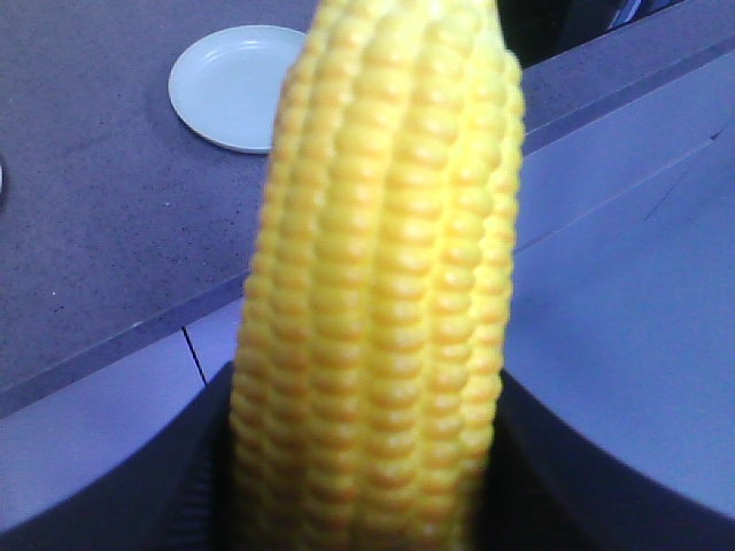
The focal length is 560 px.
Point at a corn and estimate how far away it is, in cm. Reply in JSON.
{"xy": [369, 362], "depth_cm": 8.7}
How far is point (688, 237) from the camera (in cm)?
169.1
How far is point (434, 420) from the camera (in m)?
0.090
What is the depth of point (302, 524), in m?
0.089
